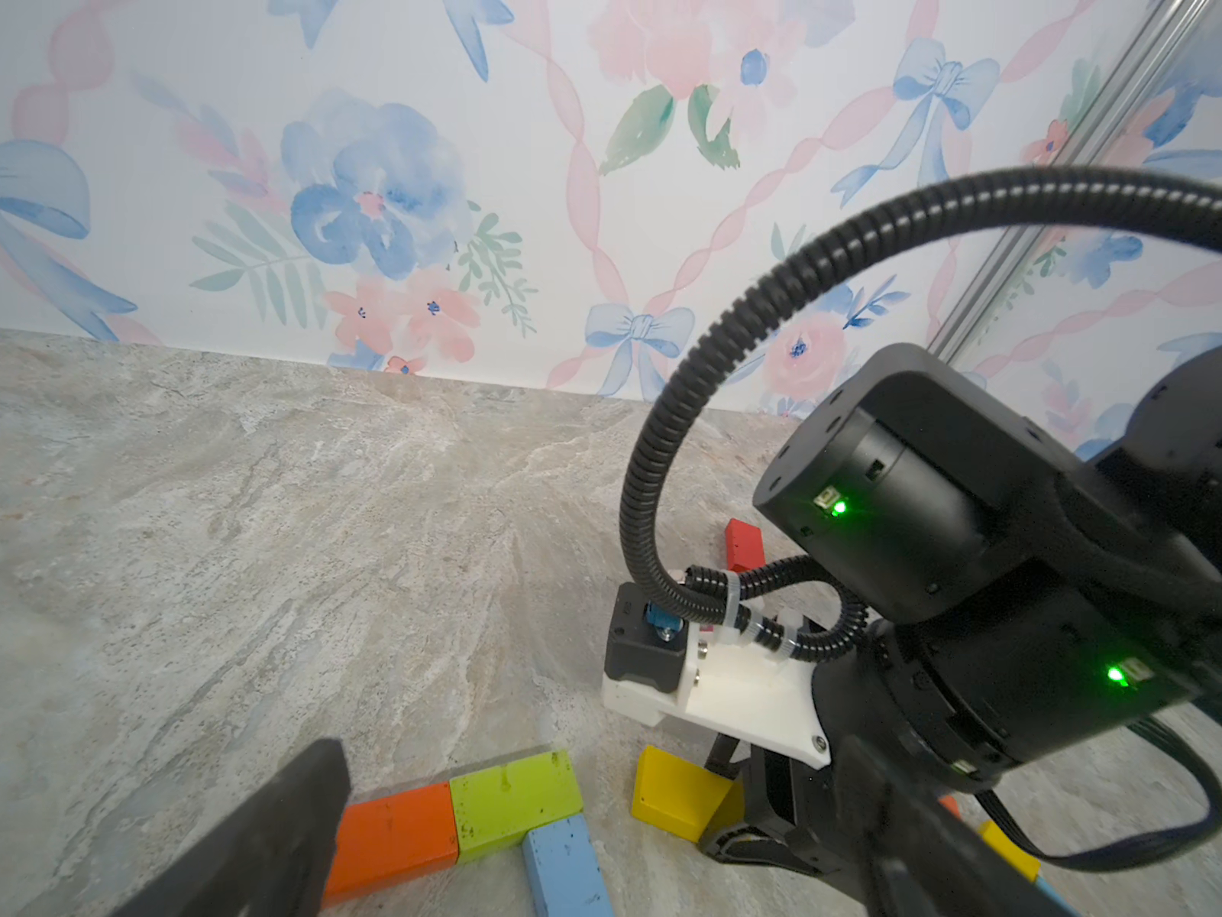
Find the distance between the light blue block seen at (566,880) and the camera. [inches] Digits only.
8.6
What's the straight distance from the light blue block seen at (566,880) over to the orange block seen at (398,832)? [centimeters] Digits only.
7.3
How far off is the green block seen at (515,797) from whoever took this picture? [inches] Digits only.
9.3
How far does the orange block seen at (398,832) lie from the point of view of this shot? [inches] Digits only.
8.4
